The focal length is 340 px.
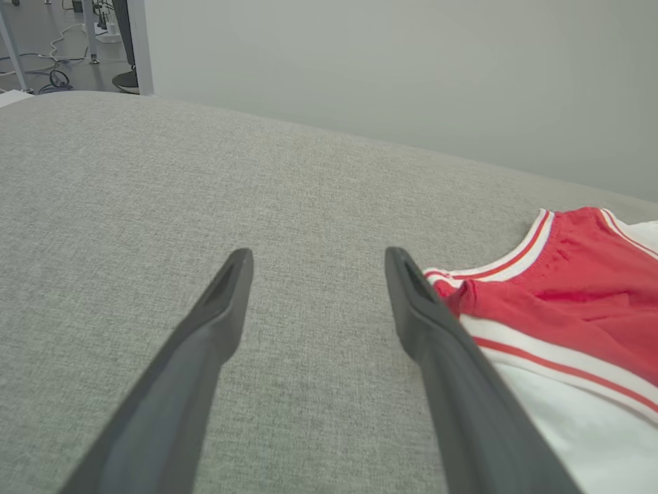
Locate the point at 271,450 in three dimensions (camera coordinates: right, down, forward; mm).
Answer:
(-24, 84, 138)

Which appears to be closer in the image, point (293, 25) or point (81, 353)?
point (81, 353)

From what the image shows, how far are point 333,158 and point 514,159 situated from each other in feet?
1.556

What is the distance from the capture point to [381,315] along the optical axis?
19.3 cm

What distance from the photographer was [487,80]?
54.3 centimetres

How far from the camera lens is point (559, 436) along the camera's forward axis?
0.507 feet

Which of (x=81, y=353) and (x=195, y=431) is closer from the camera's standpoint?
(x=195, y=431)

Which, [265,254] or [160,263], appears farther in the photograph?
[265,254]

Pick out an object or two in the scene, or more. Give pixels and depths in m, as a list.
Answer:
- plain wall (416,83): 0.553 m

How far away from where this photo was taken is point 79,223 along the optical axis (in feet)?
0.640

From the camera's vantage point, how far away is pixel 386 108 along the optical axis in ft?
1.922

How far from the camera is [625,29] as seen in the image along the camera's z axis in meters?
0.480

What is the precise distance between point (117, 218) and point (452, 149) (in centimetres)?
58.1

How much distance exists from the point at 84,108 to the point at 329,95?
38.5 cm

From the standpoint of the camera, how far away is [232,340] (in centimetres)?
8.2

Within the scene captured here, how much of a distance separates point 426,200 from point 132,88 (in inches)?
47.15

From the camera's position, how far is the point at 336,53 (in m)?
0.529

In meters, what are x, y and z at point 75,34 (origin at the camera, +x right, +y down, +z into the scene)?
(-1.223, -1.026, 1.451)
